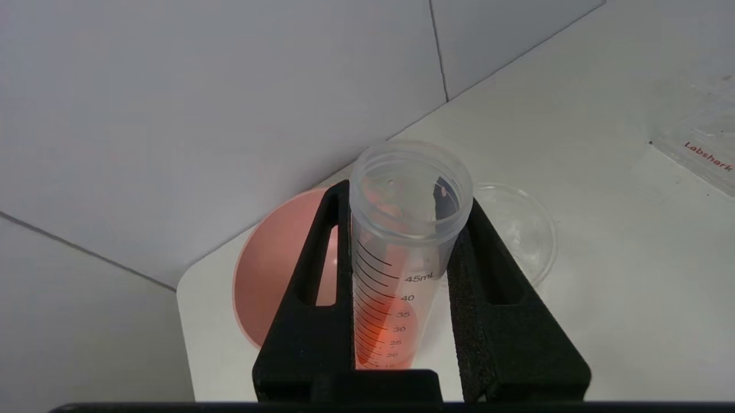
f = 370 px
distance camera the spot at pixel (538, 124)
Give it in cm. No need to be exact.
39 cm.
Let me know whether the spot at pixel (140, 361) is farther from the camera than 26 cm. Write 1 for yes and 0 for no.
1
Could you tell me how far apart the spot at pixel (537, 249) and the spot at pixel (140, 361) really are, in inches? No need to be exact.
22 in.
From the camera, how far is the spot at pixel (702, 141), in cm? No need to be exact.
30 cm.
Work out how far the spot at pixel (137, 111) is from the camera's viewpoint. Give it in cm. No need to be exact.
29 cm.
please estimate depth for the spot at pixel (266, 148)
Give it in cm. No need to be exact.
37 cm.
